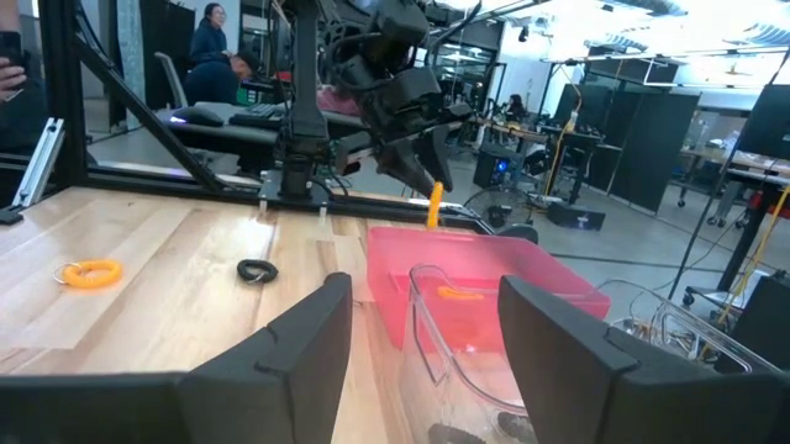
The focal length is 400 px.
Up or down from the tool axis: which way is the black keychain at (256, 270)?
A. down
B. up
A
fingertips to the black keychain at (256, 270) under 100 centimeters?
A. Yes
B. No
A
